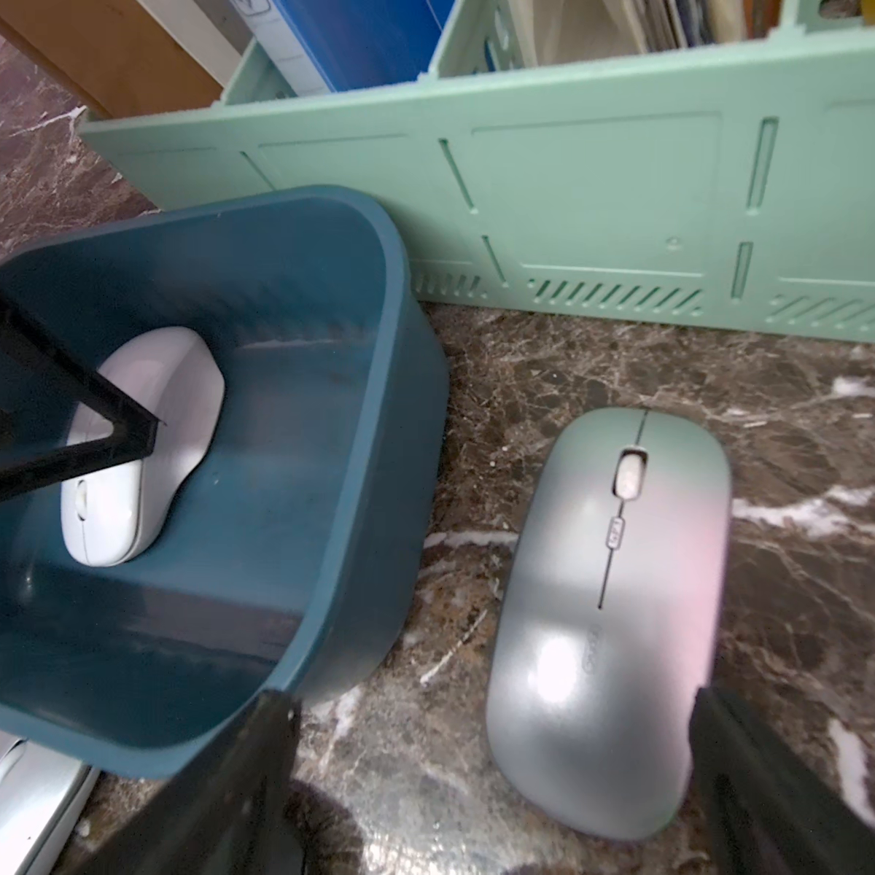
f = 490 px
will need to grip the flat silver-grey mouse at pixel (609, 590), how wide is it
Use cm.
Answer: Around 5.6 cm
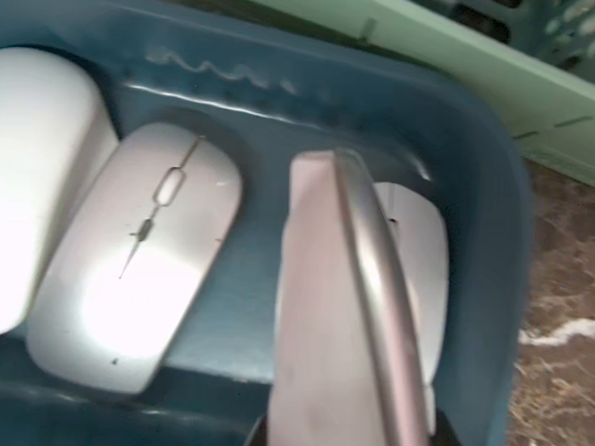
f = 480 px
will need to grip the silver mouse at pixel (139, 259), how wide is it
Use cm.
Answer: Around 5.7 cm
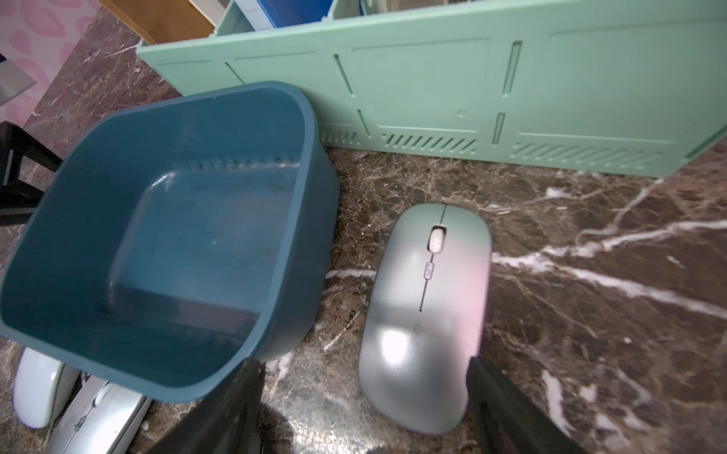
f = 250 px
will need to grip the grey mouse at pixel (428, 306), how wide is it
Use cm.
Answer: Around 5.6 cm
